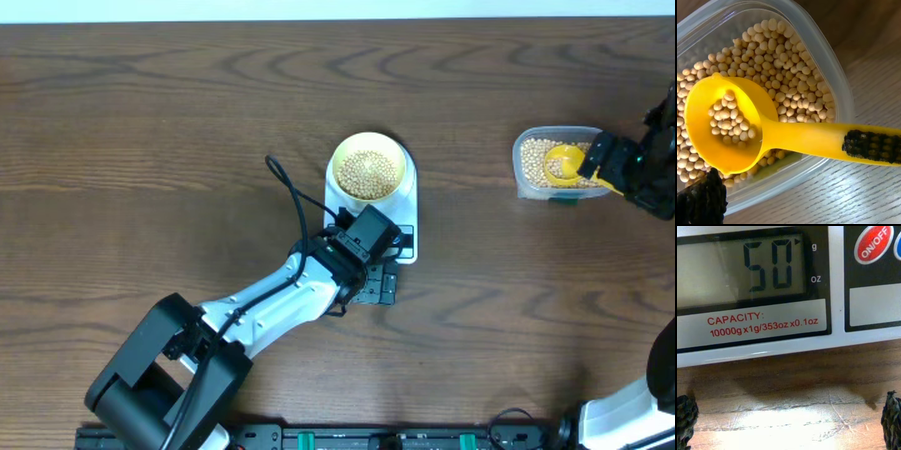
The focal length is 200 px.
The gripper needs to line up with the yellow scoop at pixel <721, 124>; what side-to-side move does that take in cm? About 7.5cm left, I think.
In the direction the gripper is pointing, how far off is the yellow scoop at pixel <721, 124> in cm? That'd be 6.6cm.
